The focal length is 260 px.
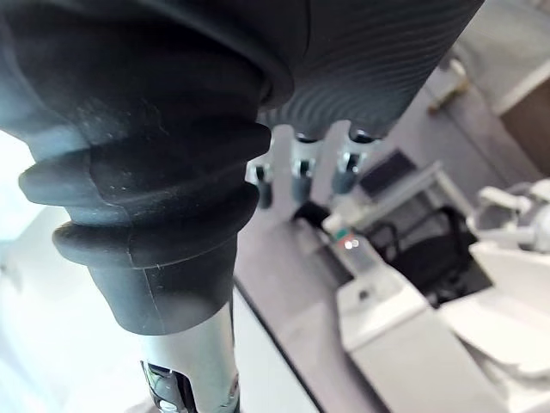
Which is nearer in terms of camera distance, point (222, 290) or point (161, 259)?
point (161, 259)

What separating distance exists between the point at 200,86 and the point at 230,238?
40 mm

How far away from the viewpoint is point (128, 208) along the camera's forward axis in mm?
59

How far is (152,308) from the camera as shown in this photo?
0.244ft

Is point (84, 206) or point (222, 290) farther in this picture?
point (222, 290)

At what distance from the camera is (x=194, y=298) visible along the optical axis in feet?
0.254

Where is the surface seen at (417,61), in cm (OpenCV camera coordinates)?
(4.1, -4.3, 7.2)

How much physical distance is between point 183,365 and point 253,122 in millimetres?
82

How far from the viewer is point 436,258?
991 millimetres

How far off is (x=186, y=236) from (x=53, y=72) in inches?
1.54

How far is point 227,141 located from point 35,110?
0.036m

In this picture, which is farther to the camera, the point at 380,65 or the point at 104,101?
the point at 380,65

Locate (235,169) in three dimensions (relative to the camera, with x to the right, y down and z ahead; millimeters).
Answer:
(-9, -13, 71)

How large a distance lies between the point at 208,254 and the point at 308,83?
58 millimetres

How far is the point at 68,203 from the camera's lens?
0.198 feet

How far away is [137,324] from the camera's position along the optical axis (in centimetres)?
7.8

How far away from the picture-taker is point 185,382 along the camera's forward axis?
0.094 metres

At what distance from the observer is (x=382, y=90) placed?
3.25 inches

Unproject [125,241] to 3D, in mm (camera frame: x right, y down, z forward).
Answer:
(-33, 5, 61)

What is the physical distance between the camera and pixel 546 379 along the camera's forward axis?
40.2 centimetres

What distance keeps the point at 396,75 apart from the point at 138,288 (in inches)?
3.71
